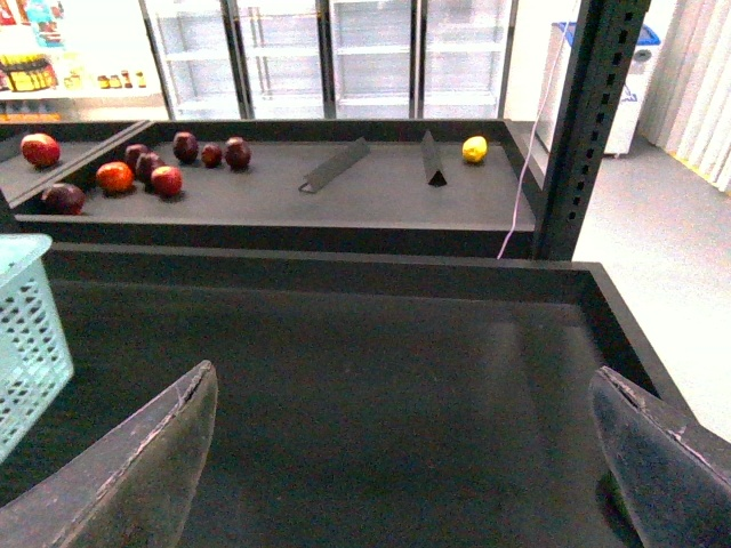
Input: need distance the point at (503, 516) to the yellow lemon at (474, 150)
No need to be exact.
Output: 103 centimetres
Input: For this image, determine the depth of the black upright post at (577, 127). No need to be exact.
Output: 64 centimetres
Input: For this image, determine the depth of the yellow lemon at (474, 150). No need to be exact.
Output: 128 centimetres
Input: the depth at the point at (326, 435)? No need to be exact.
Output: 55 centimetres
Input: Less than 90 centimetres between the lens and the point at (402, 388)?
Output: Yes
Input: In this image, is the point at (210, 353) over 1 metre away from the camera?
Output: No
